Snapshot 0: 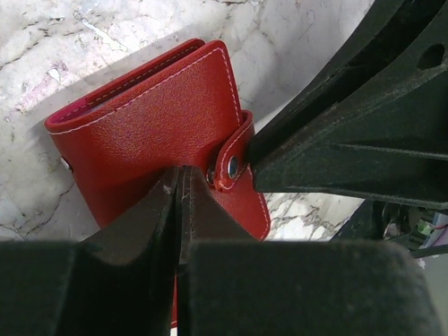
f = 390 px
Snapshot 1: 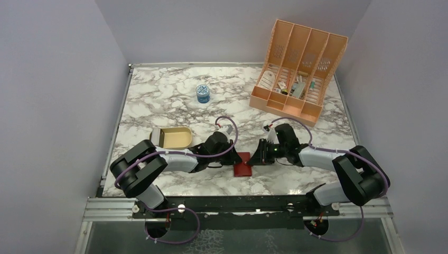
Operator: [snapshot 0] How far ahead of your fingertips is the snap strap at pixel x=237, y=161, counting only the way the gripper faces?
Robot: 1.5 centimeters
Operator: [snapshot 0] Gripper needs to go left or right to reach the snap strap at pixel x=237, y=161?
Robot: right
